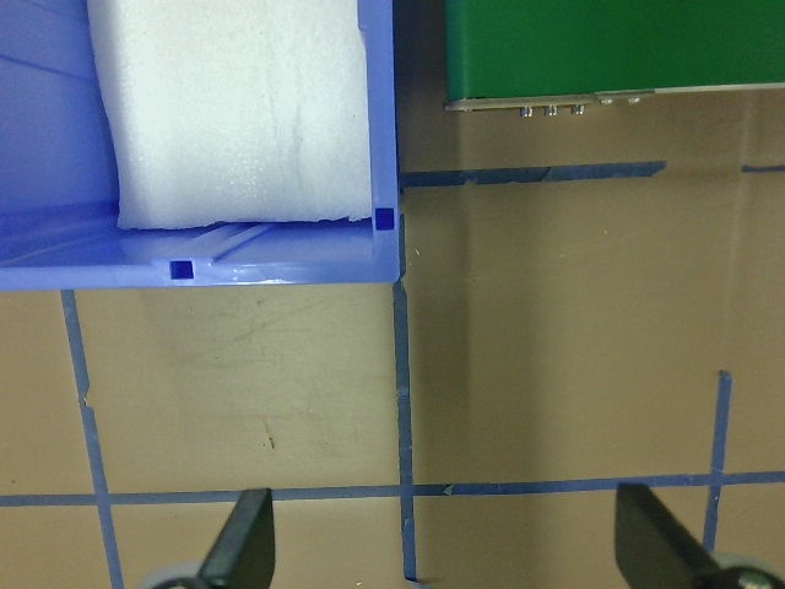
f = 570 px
14 inches forward along the gripper axis — would that still leave it short of the blue bin @ (61, 239)?
no
how to center the jaws on the blue bin @ (61, 239)? left or right, up or down, how much
Report lengths in inches.
left: 7.8 inches, up: 2.8 inches
